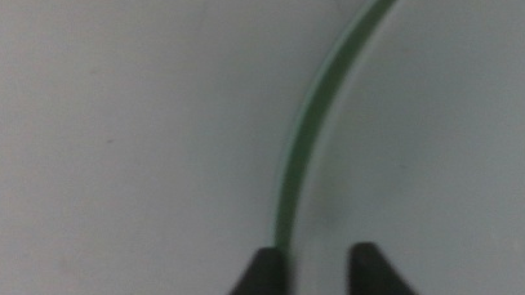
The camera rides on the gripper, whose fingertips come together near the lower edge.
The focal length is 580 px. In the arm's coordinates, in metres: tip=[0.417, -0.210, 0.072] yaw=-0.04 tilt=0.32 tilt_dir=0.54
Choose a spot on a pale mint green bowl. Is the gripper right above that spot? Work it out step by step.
Pale mint green bowl: at (307, 129)
Where the gripper would land: (271, 223)
Error right in the image ≈ 0.012 m
Error up in the image ≈ 0.026 m
Image right, in the arm's axes = (cos(yaw), sin(yaw)) = (cos(-0.04), sin(-0.04)) = (0.999, -0.040)
Image up, in the arm's axes = (-sin(yaw), cos(yaw)) = (0.040, 0.999)
Move = error right × image right + error up × image up = 0.012 × (0.999, -0.040) + 0.026 × (0.040, 0.999) = (0.013, 0.025) m
New position = tip + move = (0.417, -0.210) + (0.013, 0.025) = (0.430, -0.185) m
Distance to move = √(0.013² + 0.025²) = 0.028 m
Lined up (within 0.02 m)? 0.028 ≥ 0.02, so no
